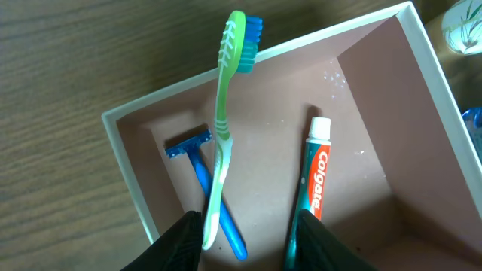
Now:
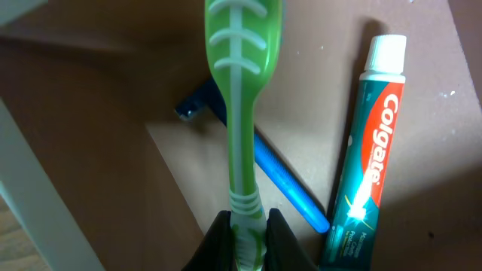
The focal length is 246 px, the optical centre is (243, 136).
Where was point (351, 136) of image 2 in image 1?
[303, 178]
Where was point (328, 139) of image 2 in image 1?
[287, 179]
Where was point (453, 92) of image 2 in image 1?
[362, 152]
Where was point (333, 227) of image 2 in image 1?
[291, 241]
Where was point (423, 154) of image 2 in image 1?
[348, 191]
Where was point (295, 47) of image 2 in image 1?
[266, 119]
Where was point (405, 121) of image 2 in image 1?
[335, 169]
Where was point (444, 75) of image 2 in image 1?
[357, 141]
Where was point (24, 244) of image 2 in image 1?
[54, 256]
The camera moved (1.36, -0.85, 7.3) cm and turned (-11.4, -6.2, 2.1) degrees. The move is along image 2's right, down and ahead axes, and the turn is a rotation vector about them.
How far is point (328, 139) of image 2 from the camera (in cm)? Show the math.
Same point in image 1: (287, 179)
Lens distortion: small
Corrected for the turn = (287, 179) rotated by (11.4, 6.2, -2.1) degrees = (315, 128)
Parallax in x = 315 − 328 = -13 px
Pixels from centre = 315 − 243 = 72 px
Depth = (focal length × move right − pixels from centre × move ahead) / parallax = (246 × 1.36 − 72 × 7.3) / (-13) = (334.56 − 525.6) / (-13) = -191.04 / (-13) = 14.7 cm
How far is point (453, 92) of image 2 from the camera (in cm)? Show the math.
Same point in image 1: (362, 152)
Lens distortion: small
Corrected for the turn = (362, 152) rotated by (11.4, 6.2, -2.1) degrees = (398, 97)
Parallax in x = 398 − 453 = -55 px
Pixels from centre = 398 − 243 = 155 px
Depth = (focal length × move right − pixels from centre × move ahead) / parallax = (246 × 1.36 − 155 × 7.3) / (-55) = (334.56 − 1131.5) / (-55) = -796.94 / (-55) = 14.5 cm
